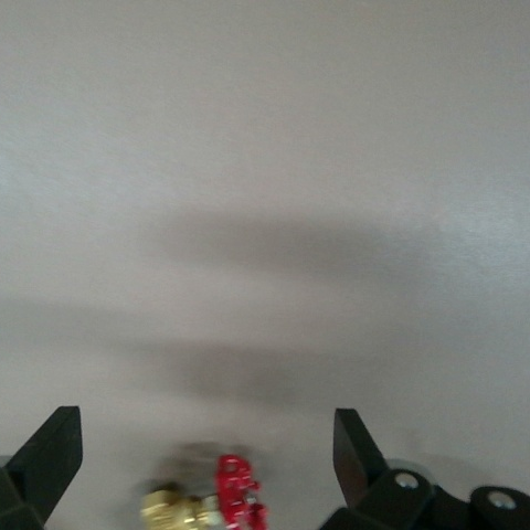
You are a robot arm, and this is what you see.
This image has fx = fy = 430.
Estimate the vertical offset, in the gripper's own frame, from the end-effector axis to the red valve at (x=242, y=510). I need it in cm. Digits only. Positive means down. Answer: +7.7
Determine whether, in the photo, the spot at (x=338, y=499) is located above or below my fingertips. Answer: below
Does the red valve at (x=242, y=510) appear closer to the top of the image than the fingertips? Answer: no
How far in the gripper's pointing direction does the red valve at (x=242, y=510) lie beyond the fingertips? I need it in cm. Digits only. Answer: 6.4
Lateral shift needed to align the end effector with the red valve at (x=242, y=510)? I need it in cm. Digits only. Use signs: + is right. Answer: +1.5
